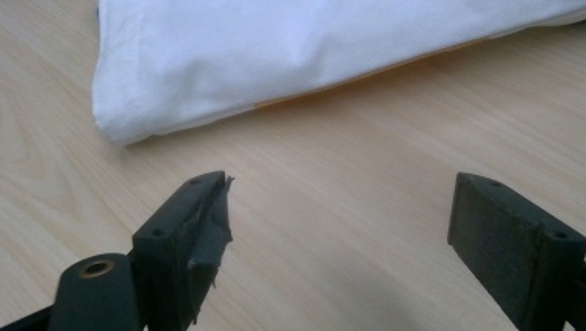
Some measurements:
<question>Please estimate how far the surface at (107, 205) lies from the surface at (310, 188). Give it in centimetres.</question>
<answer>Roughly 9.9 centimetres.</answer>
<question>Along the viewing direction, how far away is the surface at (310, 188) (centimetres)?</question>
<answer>16.4 centimetres, roughly.</answer>
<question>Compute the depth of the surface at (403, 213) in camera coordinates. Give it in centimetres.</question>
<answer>About 15.5 centimetres.</answer>
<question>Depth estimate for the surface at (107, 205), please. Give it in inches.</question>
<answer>Roughly 6.6 inches.</answer>
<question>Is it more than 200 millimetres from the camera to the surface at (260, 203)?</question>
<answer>no</answer>
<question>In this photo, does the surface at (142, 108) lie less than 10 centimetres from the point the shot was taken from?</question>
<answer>no</answer>
